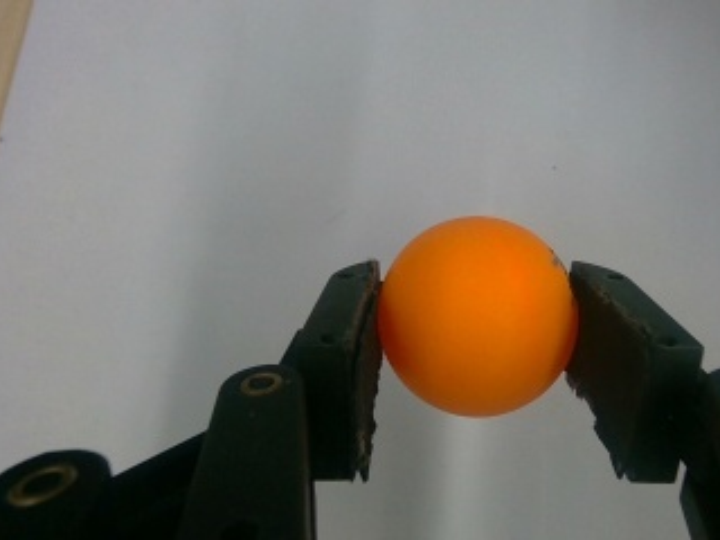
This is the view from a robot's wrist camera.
Prompt: How wide is the orange ball at pixel [475, 300] from the gripper's point of view?
Response: About 34 mm, judging by the image.

